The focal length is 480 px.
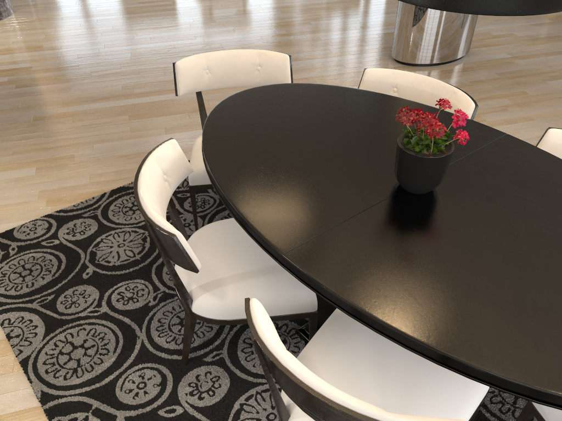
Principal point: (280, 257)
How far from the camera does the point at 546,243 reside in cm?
149

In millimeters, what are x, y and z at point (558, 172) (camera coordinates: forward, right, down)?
(1790, 1025, -312)

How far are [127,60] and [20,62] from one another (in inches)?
39.7

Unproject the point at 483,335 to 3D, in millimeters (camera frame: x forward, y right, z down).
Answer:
(1229, 514, 199)

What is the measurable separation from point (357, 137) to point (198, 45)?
12.0ft

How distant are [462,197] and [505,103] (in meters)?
2.80

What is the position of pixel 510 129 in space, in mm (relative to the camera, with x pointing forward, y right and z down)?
(3640, 1726, -957)

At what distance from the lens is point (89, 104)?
3.97 meters

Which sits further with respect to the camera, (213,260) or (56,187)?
(56,187)

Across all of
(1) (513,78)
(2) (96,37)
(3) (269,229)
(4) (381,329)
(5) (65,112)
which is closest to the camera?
(4) (381,329)

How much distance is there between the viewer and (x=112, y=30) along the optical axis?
17.5ft

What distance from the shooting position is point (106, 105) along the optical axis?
3959 mm

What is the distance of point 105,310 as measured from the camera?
229cm

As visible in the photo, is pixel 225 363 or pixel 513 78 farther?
pixel 513 78

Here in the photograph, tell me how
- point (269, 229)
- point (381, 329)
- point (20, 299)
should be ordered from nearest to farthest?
1. point (381, 329)
2. point (269, 229)
3. point (20, 299)

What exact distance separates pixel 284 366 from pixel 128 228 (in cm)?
189

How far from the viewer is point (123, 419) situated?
1873mm

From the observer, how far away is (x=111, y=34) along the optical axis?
17.2 feet

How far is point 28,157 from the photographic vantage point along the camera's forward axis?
11.0 feet

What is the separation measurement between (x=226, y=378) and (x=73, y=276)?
1028 millimetres

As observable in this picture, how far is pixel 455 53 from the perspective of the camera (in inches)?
179

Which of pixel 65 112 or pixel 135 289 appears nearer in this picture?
pixel 135 289

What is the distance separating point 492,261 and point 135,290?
1650mm
